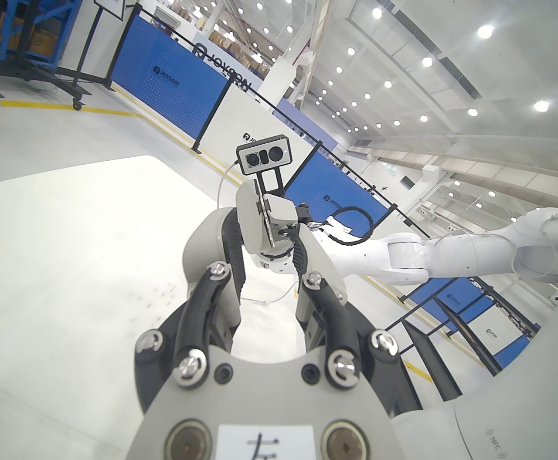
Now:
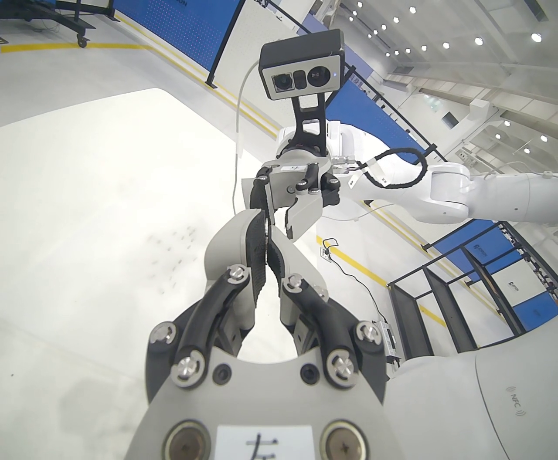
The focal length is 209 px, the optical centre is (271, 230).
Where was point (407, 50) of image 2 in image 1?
[365, 127]
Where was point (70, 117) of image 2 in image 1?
[66, 178]
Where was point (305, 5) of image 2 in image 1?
[279, 91]
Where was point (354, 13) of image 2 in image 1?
[320, 98]
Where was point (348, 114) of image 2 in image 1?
[319, 180]
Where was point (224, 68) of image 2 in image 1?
[209, 138]
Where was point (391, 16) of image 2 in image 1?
[350, 101]
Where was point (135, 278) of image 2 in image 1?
[113, 335]
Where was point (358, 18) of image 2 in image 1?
[323, 102]
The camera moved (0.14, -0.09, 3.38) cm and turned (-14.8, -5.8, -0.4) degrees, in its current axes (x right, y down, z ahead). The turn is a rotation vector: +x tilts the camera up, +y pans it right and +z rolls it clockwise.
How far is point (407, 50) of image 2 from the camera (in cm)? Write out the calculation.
Same point in image 1: (365, 127)
Lens distortion: too large to triangulate
Depth by eye ≈ 492.9 cm
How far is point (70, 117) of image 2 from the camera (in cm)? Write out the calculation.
Same point in image 1: (66, 178)
Lens distortion: too large to triangulate
Depth by eye ≈ 32.9 cm
